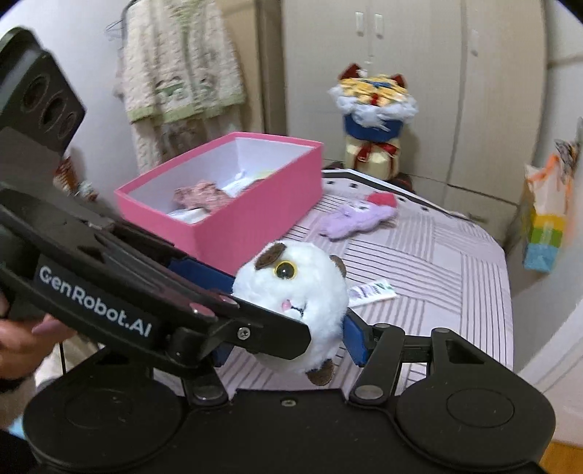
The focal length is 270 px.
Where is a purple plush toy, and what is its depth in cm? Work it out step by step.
Position in the image: (359, 216)
Edge pixels: (319, 227), (394, 207)
Size in the image = √((394 - 319)² + (227 - 207)²) = 78 px
Physical size ≈ 12.0 cm
Depth = focal length × physical size / size in the image = 270 × 12.0 / 78 = 41.5 cm
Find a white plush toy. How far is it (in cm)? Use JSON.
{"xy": [292, 279], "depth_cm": 12.5}
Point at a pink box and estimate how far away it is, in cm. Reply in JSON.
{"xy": [233, 234], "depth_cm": 31.1}
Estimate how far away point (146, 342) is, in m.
0.059
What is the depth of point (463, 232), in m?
0.431
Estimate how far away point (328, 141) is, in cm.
106.1
